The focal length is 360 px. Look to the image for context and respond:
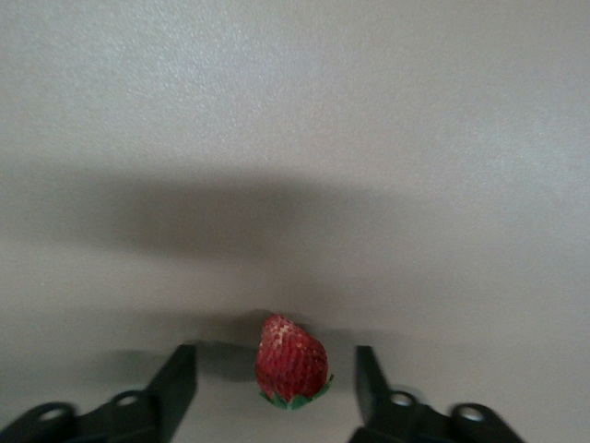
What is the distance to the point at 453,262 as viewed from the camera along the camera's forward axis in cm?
16.9

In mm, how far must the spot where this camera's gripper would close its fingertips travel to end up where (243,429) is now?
37

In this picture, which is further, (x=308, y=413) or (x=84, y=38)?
(x=308, y=413)

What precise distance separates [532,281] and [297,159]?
0.448 ft

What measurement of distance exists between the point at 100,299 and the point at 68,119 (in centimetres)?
6.8

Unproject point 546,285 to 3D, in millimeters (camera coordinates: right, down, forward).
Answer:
(128, 31, 183)

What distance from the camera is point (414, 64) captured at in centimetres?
14.3

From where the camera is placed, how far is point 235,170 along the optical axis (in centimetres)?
13.9

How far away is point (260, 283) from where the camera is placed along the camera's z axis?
152 mm

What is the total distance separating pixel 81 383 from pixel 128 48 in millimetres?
132

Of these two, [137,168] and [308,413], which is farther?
[308,413]

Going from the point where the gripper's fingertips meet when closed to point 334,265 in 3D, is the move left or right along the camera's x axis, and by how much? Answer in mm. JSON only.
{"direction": "right", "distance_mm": 26}

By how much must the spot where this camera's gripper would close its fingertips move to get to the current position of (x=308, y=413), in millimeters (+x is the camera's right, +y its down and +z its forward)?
(15, 28, 8)

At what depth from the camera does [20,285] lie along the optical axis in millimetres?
132

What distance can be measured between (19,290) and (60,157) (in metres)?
0.053

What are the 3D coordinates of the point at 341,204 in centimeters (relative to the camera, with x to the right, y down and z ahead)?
(1.8, -0.9, 15.1)

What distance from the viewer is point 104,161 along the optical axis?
129 mm

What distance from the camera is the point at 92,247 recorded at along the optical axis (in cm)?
13.5

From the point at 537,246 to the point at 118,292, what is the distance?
0.636ft

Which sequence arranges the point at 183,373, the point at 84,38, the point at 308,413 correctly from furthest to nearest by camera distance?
the point at 308,413 > the point at 183,373 > the point at 84,38

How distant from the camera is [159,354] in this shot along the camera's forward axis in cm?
15.0

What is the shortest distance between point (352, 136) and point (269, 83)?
0.127ft

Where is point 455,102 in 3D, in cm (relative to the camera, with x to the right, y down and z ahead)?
(6.7, -5.2, 15.0)

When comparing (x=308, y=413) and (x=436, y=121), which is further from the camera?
(x=308, y=413)

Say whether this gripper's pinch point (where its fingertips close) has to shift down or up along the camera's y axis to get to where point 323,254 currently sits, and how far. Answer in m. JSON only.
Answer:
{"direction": "up", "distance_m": 0.050}

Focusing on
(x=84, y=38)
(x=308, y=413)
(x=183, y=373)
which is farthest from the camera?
(x=308, y=413)

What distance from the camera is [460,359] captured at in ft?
0.600
